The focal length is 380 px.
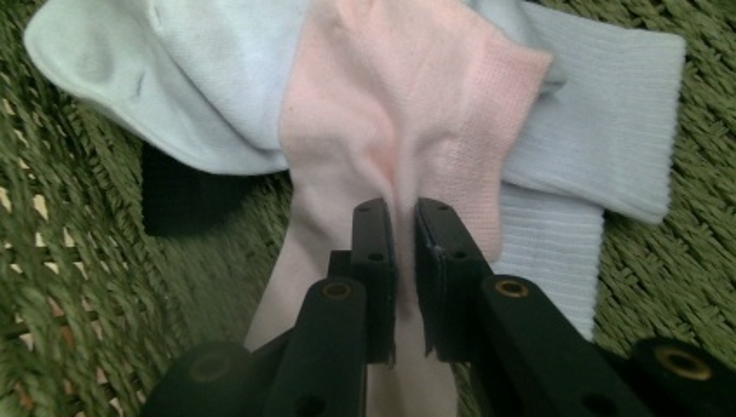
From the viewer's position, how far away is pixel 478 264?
7.6 centimetres

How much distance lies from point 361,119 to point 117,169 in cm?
11.7

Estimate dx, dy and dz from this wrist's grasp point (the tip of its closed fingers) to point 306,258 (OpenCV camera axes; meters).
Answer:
(-0.028, 0.009, 0.006)

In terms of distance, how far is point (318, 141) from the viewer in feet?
0.323

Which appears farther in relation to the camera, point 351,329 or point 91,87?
point 91,87

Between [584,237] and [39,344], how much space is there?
0.156m

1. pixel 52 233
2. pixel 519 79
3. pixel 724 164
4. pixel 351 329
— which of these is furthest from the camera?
pixel 724 164

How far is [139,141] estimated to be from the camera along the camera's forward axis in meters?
0.154

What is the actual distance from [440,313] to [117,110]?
123mm

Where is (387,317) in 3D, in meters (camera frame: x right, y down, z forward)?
(0.004, 0.023, 0.079)

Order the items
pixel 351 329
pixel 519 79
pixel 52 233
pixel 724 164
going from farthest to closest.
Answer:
pixel 724 164 > pixel 52 233 > pixel 519 79 > pixel 351 329

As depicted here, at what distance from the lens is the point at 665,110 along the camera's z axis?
0.413 feet

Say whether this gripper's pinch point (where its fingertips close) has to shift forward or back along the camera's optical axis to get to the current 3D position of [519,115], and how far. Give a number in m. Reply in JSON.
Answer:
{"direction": "back", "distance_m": 0.020}

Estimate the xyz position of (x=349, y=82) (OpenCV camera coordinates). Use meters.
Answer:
(-0.005, -0.032, 0.098)

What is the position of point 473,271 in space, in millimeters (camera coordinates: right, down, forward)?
(21, 13, 76)

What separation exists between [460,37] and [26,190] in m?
0.131

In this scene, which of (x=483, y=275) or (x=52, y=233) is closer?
(x=483, y=275)

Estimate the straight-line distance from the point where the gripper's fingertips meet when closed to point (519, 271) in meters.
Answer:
0.046

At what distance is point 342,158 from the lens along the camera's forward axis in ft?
0.330

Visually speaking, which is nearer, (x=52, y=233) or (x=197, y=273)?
(x=52, y=233)

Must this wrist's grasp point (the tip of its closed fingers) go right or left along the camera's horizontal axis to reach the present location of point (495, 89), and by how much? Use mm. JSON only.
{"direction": "right", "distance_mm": 22}

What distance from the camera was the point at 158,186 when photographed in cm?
13.8

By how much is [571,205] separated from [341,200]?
0.253ft

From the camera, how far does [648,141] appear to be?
124 mm

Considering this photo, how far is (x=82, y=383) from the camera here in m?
0.096

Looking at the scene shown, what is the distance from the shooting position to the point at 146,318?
5.18 inches

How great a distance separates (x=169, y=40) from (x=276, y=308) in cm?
8.9
